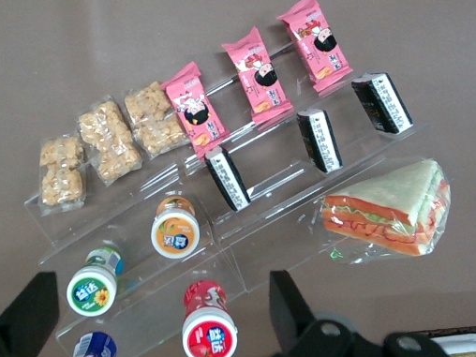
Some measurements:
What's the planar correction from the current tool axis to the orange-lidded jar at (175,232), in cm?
left: 1 cm; down: 7 cm
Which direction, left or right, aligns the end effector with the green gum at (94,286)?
left
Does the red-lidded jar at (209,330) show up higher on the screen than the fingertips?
no
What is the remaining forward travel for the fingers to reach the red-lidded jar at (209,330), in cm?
18 cm
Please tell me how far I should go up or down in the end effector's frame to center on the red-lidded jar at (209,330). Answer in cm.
down: 15 cm
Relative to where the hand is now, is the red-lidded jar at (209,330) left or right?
right
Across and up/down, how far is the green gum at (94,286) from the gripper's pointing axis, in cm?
left: 10 cm; down: 14 cm
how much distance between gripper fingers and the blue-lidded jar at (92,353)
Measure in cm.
31 cm
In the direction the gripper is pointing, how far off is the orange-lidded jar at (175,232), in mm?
248 mm
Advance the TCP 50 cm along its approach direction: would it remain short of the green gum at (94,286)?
no
